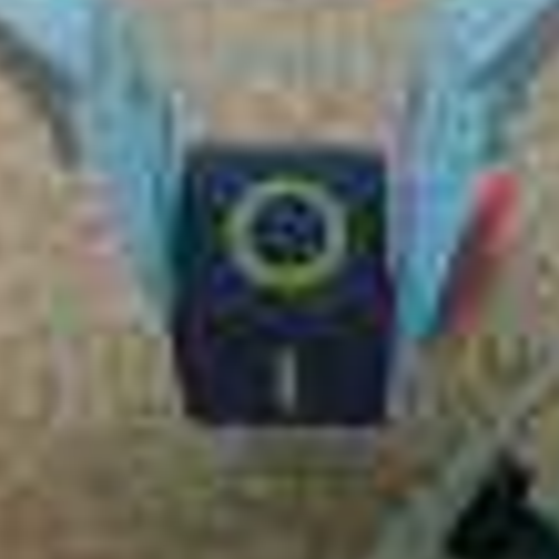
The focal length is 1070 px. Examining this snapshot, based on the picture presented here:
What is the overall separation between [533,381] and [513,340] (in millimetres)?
11

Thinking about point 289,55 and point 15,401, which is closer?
point 15,401

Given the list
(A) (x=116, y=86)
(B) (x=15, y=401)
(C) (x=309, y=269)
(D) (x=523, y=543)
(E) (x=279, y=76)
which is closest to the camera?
(A) (x=116, y=86)

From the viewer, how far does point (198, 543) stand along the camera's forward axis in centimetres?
23.2

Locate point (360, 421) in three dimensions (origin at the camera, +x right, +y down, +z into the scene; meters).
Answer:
(0.015, 0.027, 0.203)

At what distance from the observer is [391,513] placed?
23.5 centimetres

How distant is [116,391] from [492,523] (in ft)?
0.363

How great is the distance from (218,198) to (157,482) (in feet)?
0.280

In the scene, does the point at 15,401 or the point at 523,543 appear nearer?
the point at 15,401

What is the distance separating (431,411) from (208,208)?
0.310 feet

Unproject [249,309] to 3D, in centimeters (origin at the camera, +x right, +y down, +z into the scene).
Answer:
(-0.5, 0.5, 17.1)

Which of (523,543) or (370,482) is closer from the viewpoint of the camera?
(370,482)

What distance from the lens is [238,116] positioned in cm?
30.5

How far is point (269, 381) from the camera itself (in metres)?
0.187

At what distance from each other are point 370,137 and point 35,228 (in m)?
0.092

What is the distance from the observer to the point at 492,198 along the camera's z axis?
0.245m

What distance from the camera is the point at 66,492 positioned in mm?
239

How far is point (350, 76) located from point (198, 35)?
0.049m

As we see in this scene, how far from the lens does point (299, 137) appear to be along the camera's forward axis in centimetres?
30.0

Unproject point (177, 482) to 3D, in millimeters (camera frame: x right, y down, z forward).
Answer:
(-23, 45, 240)

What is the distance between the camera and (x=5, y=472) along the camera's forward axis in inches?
9.51

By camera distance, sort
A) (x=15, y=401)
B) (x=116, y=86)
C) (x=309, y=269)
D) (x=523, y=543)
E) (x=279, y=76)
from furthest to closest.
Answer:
1. (x=279, y=76)
2. (x=523, y=543)
3. (x=15, y=401)
4. (x=309, y=269)
5. (x=116, y=86)

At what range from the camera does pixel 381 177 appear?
0.597 feet
